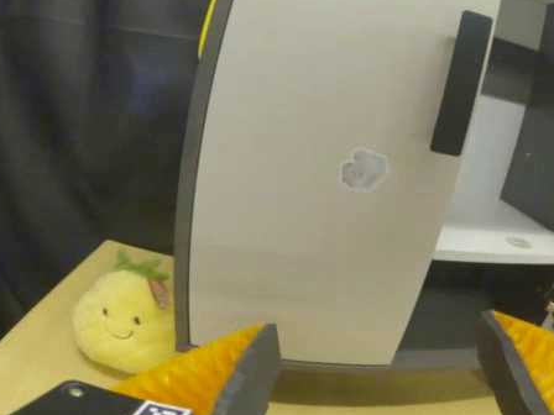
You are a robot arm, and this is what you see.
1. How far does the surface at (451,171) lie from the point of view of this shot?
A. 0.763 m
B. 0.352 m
B. 0.352 m
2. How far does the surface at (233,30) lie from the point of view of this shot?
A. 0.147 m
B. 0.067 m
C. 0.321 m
C. 0.321 m
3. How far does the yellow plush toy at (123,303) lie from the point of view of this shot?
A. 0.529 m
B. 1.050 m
A. 0.529 m
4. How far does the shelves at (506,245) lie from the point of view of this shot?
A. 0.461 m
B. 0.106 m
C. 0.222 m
A. 0.461 m
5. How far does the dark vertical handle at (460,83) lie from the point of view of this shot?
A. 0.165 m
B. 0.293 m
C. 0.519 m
B. 0.293 m
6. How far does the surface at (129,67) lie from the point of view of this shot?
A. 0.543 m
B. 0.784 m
B. 0.784 m
